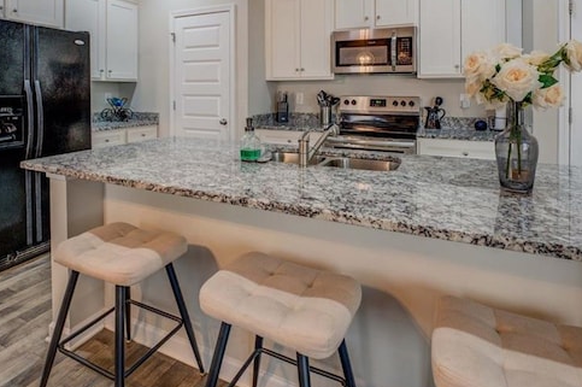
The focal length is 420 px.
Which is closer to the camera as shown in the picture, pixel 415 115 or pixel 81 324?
pixel 81 324

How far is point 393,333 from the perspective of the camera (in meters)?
1.50

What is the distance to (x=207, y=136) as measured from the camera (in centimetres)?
424

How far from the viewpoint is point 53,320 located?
2102mm

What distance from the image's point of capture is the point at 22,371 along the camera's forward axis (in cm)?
187

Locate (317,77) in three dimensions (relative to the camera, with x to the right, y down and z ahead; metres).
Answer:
(0.26, -1.16, 4.14)

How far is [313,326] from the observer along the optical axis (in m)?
1.08

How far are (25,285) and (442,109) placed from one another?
375cm

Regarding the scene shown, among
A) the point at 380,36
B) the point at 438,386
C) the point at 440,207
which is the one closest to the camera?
the point at 438,386

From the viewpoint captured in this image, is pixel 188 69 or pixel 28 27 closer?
pixel 28 27

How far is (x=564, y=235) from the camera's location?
1.02 metres

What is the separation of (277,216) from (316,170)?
26 centimetres

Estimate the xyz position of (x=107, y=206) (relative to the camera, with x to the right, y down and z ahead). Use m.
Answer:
(-0.95, 0.07, 2.09)

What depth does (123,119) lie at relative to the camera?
453cm

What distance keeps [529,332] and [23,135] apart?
321 centimetres

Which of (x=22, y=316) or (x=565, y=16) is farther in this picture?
(x=565, y=16)

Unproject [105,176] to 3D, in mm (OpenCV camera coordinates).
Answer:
(-703, -64, 1520)

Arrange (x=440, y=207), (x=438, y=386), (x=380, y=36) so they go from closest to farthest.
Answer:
(x=438, y=386)
(x=440, y=207)
(x=380, y=36)

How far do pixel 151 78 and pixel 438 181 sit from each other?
12.6 ft

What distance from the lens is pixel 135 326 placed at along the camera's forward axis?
2138 mm

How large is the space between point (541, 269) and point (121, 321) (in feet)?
4.48

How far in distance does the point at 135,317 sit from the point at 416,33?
10.7 ft

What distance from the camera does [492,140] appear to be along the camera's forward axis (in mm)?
3368
